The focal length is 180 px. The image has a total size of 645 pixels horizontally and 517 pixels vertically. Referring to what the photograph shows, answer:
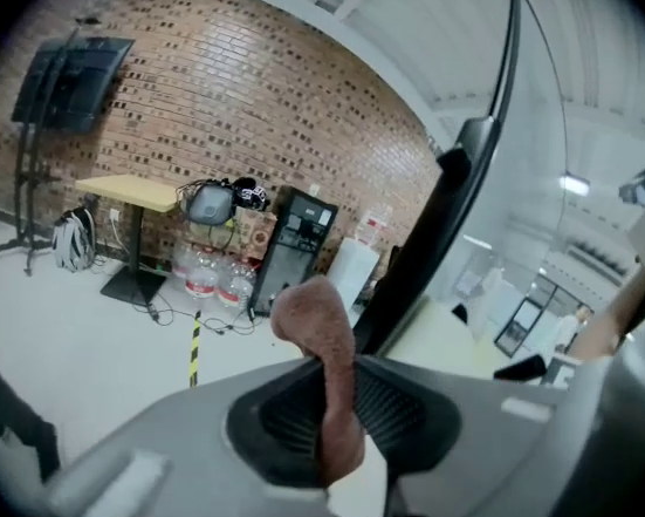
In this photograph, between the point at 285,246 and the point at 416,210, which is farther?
the point at 416,210

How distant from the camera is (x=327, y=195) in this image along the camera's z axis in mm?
1528

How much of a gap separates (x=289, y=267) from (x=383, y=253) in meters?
1.32

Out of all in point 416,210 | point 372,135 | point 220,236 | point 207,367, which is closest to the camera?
point 207,367

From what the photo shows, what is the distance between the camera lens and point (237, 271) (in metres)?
1.09

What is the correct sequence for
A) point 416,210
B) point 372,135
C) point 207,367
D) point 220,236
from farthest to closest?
1. point 416,210
2. point 372,135
3. point 220,236
4. point 207,367

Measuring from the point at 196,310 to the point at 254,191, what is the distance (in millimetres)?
883

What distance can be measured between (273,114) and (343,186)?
2.690 feet

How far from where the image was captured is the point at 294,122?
1166mm

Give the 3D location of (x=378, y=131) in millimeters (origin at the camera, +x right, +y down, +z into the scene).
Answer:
(499, -1179, 1418)

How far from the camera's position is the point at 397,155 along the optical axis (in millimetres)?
1599

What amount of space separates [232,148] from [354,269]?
1329mm

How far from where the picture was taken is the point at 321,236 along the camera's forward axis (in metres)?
1.23

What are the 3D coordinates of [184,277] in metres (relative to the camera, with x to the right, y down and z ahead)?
(-0.948, 0.113, 1.050)

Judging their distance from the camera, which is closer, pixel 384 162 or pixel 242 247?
pixel 242 247

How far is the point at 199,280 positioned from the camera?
973mm

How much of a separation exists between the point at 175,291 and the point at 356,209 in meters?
1.69

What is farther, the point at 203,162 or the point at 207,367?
the point at 203,162

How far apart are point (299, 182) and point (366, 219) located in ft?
2.13

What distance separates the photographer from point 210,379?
68.4 centimetres

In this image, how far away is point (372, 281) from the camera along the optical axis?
2.14 m

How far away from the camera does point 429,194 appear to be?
200.0 centimetres

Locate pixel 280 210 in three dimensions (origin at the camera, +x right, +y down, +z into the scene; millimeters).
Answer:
(-271, -311, 1119)
